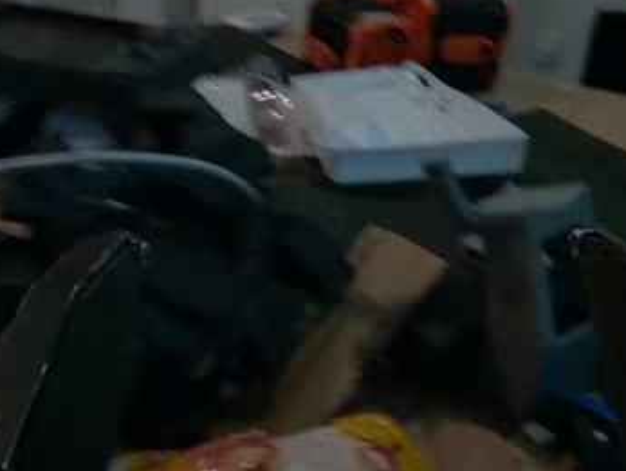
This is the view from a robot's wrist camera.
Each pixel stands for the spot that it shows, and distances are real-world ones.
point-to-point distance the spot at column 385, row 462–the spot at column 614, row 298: 142 mm
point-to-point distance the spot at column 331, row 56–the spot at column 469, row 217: 329 mm
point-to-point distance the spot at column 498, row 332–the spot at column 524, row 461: 48 mm
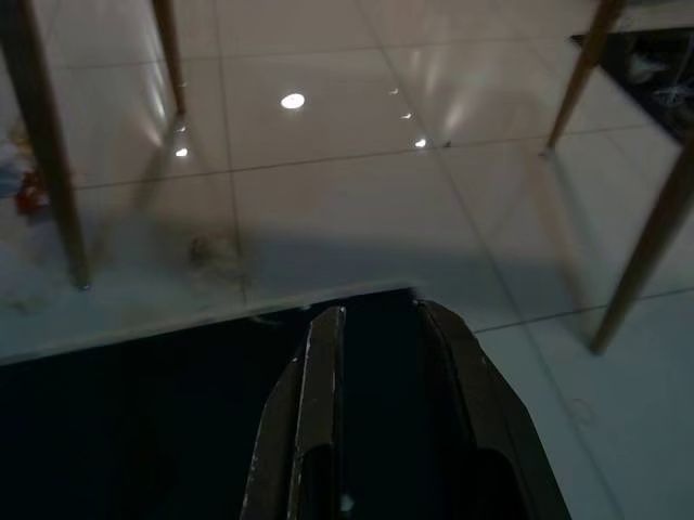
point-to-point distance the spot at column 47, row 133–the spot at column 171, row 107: 654 mm
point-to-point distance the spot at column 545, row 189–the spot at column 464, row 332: 1161 mm
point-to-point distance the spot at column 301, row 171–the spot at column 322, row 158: 73 mm
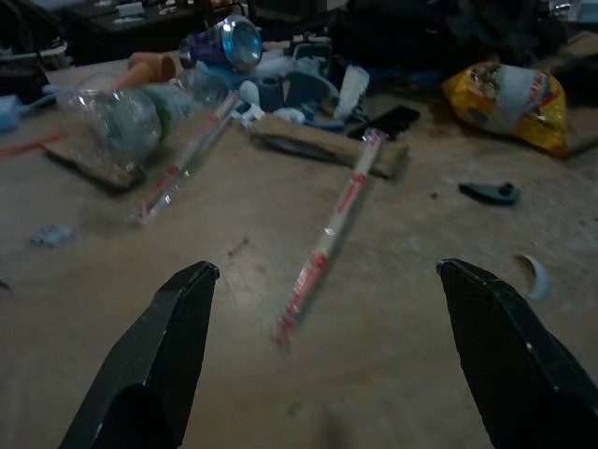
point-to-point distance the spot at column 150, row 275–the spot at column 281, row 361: 101 mm
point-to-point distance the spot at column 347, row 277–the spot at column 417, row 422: 82 mm
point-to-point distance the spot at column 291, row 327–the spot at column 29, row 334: 137 mm
